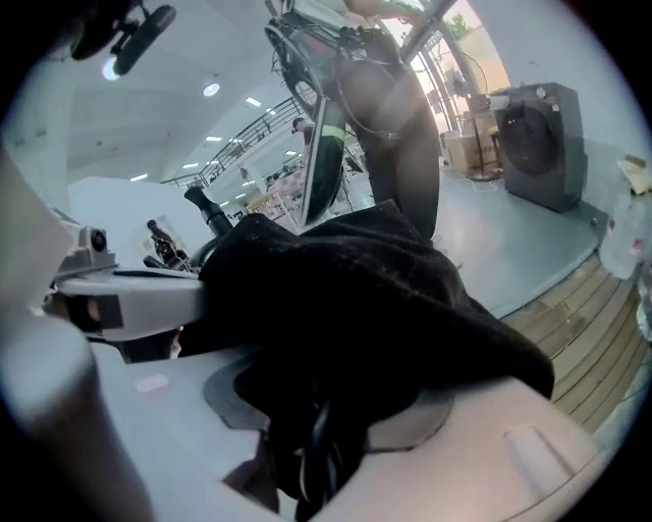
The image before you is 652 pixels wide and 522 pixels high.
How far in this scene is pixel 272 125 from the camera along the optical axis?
447.4cm

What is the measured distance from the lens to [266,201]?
1559 mm

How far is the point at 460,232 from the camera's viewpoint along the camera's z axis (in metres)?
0.815

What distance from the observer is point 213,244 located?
0.242 metres

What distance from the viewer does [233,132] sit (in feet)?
14.995

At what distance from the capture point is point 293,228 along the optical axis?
171.3 centimetres

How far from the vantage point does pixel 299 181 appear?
5.374 ft
